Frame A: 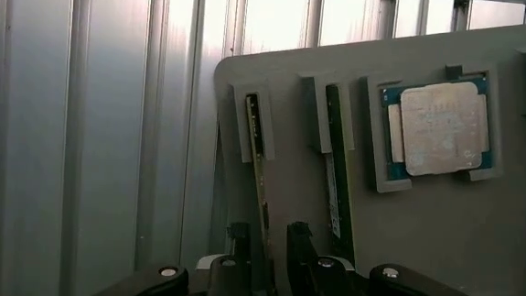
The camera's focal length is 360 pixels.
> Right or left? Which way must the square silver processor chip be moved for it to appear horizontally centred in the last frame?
Left
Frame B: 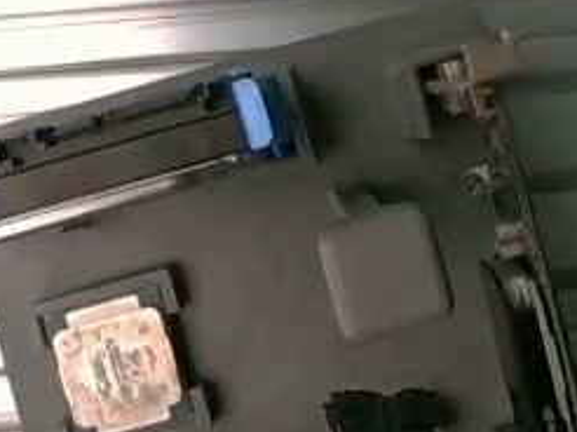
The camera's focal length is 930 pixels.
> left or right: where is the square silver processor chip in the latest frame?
Left
